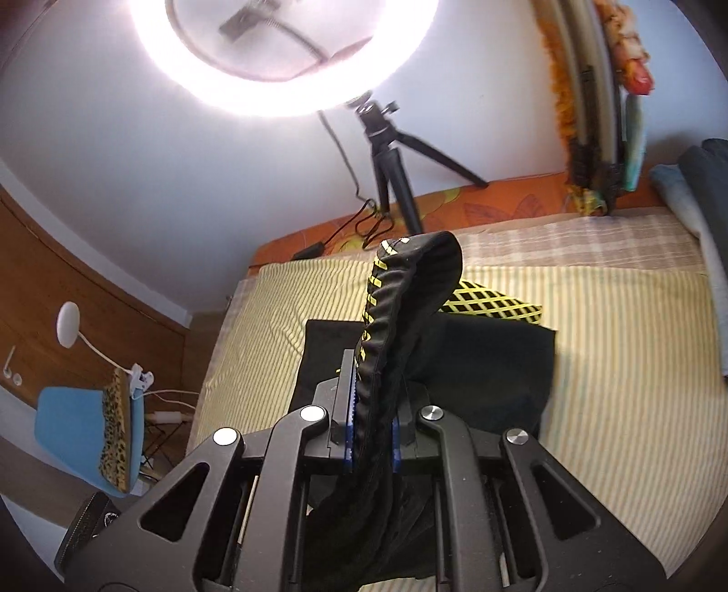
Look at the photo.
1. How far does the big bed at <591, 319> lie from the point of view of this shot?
187 mm.
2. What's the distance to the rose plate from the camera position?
No rose plate in view, so I can't say.
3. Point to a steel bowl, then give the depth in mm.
I don't see a steel bowl.
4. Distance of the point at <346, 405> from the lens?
82 mm.
